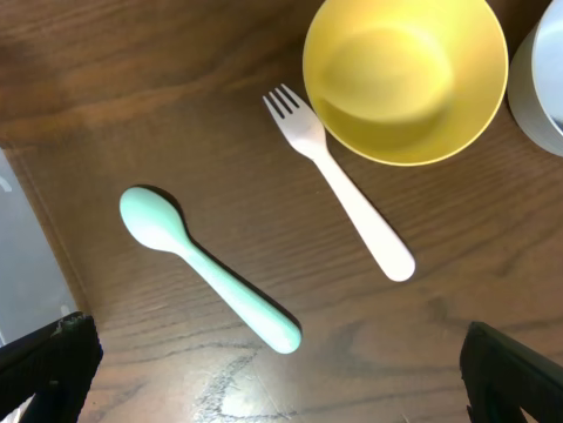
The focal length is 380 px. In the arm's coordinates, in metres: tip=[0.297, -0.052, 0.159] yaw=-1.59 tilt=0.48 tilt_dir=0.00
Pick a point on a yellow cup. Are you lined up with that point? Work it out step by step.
Yellow cup: pixel (407, 56)
Where the gripper would land: (277, 272)
Offset right in the image: about 0.089 m
Offset up in the image: about 0.151 m
Image right, in the arm's axes = (cos(yaw), sin(yaw)) = (cos(-1.59), sin(-1.59)) = (-0.019, -1.000)
Image up, in the arm's axes = (-sin(yaw), cos(yaw)) = (1.000, -0.019)
Move = offset right * image right + offset up * image up = 0.089 * (-0.019, -1.000) + 0.151 * (1.000, -0.019) = (0.149, -0.092) m
Target = tip + move = (0.297, -0.052) + (0.149, -0.092) = (0.446, -0.144) m
Length of the move = sqrt(0.149^2 + (-0.092)^2) = 0.175 m
Lined up (within 0.02 m)? 0.175 >= 0.02, so no
